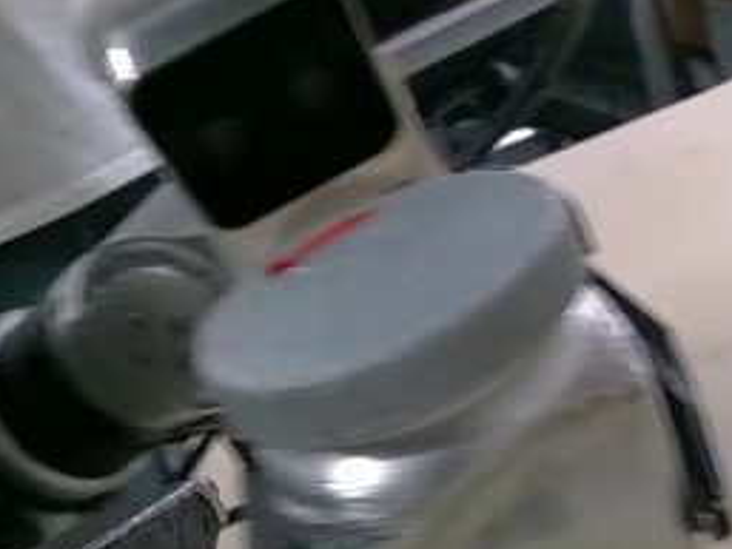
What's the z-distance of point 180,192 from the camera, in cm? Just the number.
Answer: 20.7
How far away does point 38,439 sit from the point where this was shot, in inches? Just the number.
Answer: 13.6
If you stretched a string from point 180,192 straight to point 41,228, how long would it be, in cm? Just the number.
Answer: 93.3
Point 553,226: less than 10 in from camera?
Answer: Yes
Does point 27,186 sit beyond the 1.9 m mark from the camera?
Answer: No
